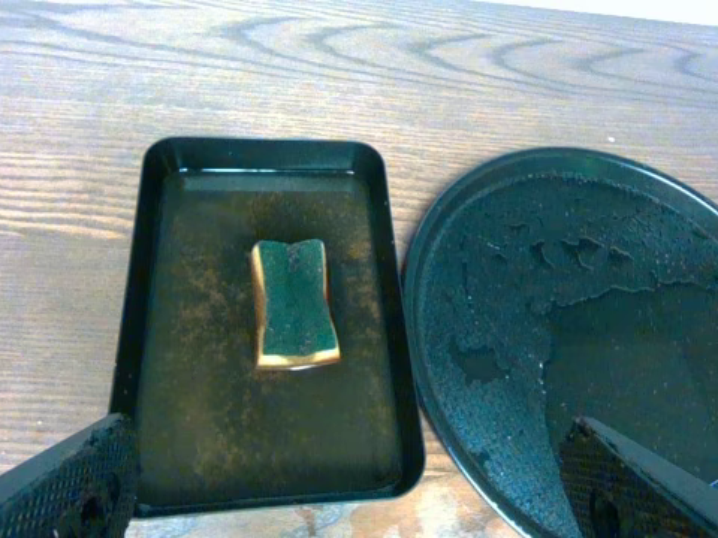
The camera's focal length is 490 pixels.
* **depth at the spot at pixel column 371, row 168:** 40.9 cm
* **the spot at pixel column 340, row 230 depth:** 40.0 cm
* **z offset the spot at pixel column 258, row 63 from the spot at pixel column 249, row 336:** 13.0 cm
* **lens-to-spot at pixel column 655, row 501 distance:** 6.9 cm
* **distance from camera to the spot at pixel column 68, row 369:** 32.1 cm
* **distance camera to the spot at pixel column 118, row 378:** 29.0 cm
